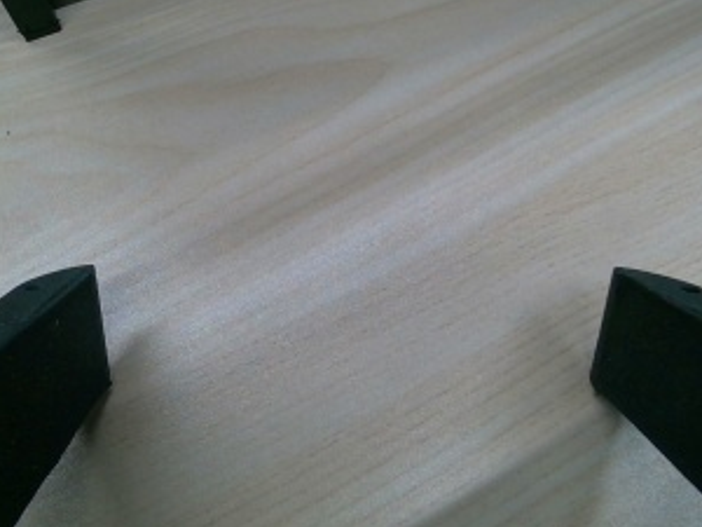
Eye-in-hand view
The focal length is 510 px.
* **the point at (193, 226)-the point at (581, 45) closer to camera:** The point at (193, 226).
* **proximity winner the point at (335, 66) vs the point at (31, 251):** The point at (31, 251).
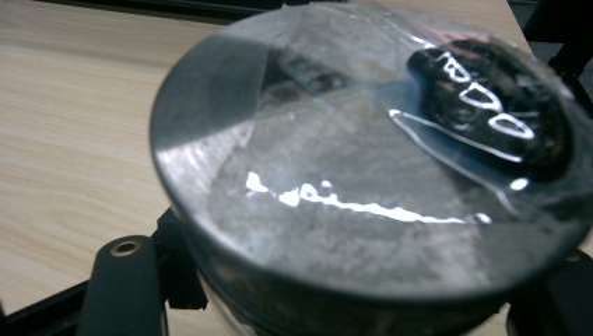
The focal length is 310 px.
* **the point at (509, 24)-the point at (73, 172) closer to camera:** The point at (73, 172).
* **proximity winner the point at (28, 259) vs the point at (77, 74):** The point at (28, 259).
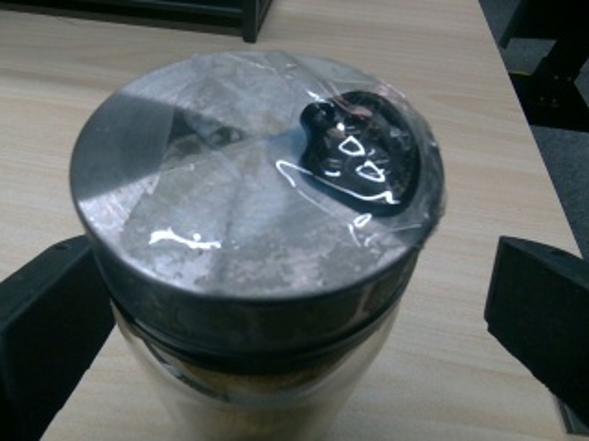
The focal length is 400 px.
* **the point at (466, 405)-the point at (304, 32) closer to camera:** The point at (466, 405).
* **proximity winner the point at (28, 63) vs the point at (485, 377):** The point at (485, 377).
